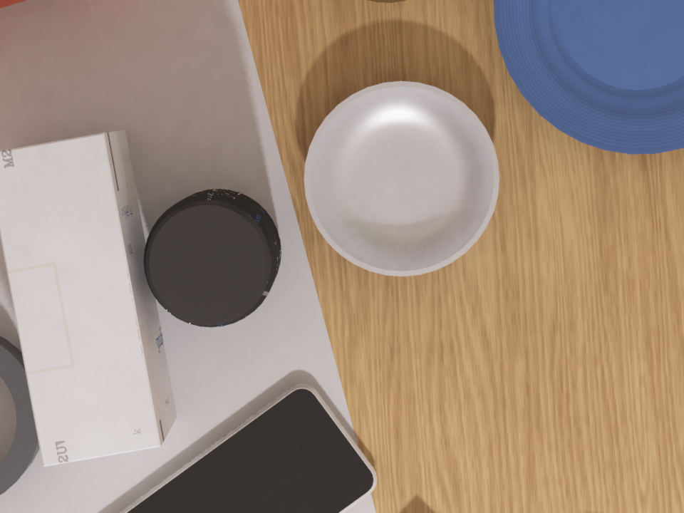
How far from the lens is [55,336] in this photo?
43.45 inches

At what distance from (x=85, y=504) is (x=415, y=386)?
0.201 meters

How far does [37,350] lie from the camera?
3.623 ft

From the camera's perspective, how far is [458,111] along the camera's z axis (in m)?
1.182

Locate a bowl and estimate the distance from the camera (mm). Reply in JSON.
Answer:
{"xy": [401, 178], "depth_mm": 1199}

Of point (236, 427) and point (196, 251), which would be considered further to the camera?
point (236, 427)

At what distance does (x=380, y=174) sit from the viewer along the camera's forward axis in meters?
1.199

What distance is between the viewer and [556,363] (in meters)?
1.211

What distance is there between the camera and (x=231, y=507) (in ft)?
3.965

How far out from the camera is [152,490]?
1.209m

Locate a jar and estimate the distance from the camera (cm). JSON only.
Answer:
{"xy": [212, 258], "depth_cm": 111.1}

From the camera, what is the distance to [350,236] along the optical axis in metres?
1.193

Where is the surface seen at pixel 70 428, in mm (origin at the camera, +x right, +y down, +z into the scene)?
(-142, 90, 1107)

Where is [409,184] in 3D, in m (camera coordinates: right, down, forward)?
(0.038, -0.041, 1.199)

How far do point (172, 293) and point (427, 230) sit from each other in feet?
0.547

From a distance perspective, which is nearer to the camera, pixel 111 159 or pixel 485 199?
pixel 111 159

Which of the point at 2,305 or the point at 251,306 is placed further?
the point at 2,305

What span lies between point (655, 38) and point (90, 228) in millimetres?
339

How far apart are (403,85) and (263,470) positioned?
0.763ft
